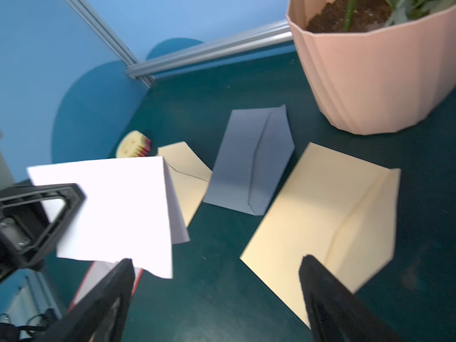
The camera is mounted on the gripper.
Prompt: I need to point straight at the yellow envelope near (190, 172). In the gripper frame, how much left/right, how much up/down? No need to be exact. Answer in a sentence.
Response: Move the gripper 50 millimeters to the left and 138 millimeters down.

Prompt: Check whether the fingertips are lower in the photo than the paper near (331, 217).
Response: Yes.

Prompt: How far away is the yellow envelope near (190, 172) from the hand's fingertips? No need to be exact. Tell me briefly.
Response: Around 365 millimeters to the yellow envelope near (190, 172).

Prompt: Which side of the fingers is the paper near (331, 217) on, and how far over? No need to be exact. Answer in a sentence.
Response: That's 171 millimeters to the right.

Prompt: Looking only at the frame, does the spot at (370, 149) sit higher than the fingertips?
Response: Yes.

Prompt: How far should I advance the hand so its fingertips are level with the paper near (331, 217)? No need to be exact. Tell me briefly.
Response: About 151 millimeters along the axis.

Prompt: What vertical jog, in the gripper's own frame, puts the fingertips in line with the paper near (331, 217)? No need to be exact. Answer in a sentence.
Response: The gripper's vertical error to the paper near (331, 217), expressed in its own frame, is 102 millimeters down.

